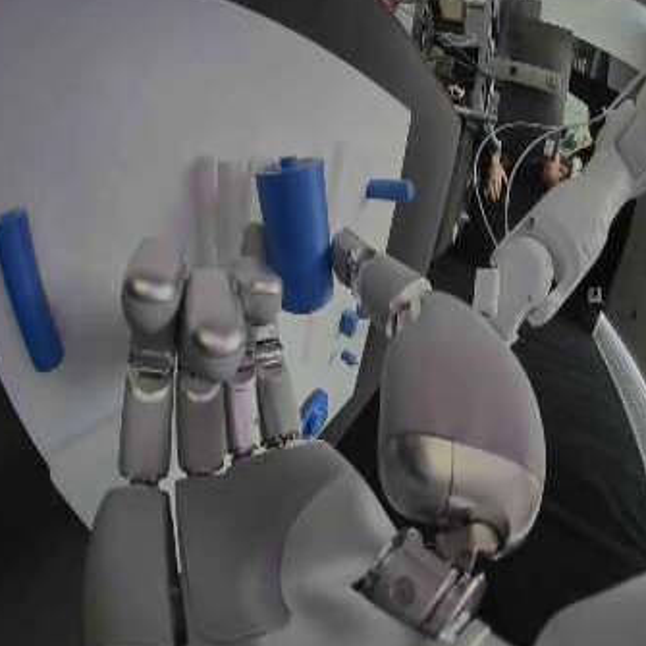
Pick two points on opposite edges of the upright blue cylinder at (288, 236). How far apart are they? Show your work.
True span ≈ 3.1 cm
Edge pixels: (265, 238), (329, 233)
Span in the image = √((329 - 265)² + (238 - 233)²) = 64 px
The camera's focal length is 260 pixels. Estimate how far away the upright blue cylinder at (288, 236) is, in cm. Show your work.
Depth = focal length · true span / span in the image = 260 · 3.1 / 64 = 12.6 cm
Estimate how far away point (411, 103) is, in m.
0.28
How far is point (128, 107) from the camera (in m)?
0.08
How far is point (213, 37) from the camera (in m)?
0.10
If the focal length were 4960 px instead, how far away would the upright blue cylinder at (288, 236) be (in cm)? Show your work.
Depth = focal length · true span / span in the image = 4960 · 3.1 / 64 = 240.2 cm
